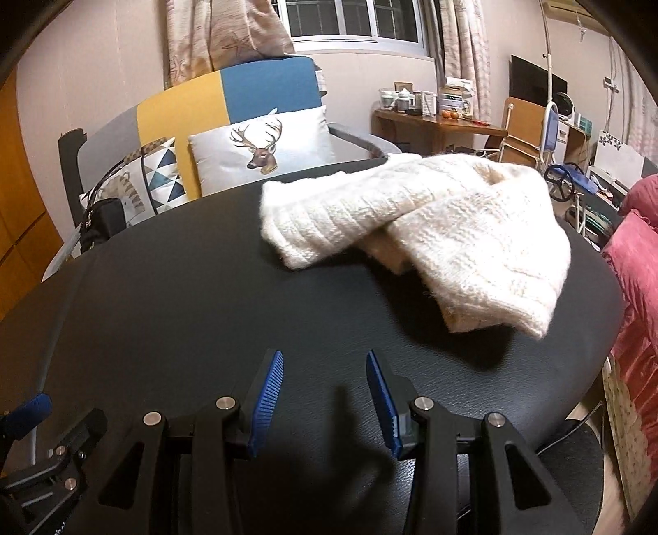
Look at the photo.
Is the spot at [292, 284] more in the foreground than the spot at [186, 98]?
Yes.
Judging from the image, how far is the spot at [186, 98] from the spot at [471, 236]?
It's about 1093 mm.
How far into the scene is the spot at [471, 236], counting from the camera?
It's about 155 mm away.
When you look at this picture and think about how far things are from the camera, which would you say is nearer, the spot at [493, 194] or the spot at [289, 261]?
It looks like the spot at [493, 194] is nearer.
For this image, is the spot at [483, 236] less than 200 mm away from the camera?
Yes.
Estimate how far the spot at [483, 236] lies from the spot at [297, 394] in the physical scene.
Just about 172 mm.
What is the depth value of the spot at [297, 394]?
Roughly 167 mm.
